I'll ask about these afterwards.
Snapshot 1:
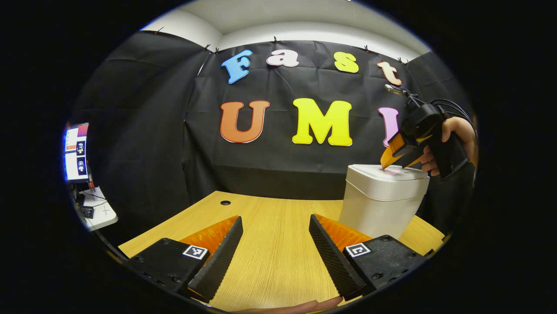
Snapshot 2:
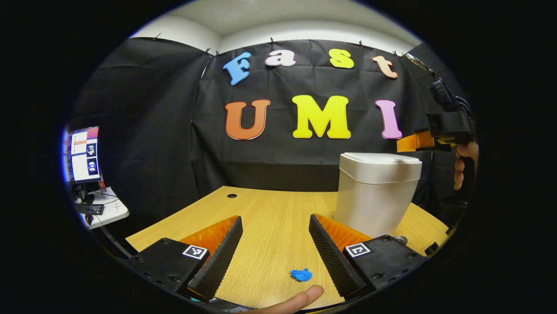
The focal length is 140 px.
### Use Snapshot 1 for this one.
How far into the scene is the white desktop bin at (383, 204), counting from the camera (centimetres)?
It's 20.0 centimetres away.

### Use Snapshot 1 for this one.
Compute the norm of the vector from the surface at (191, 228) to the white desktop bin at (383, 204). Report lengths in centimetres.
They're about 56.2 centimetres apart.

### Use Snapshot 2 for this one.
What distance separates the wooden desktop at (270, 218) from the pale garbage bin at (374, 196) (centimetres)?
38.2 centimetres or so.

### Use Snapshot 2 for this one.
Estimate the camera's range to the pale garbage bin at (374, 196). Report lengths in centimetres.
Approximately 23.3 centimetres.

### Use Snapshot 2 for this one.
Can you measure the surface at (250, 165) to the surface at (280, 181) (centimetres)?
Roughly 20.2 centimetres.

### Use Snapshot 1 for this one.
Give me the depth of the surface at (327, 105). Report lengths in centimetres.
Maybe 70.0 centimetres.

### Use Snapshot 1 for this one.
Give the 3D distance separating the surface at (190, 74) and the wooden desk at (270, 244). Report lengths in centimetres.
About 114.9 centimetres, straight-line.

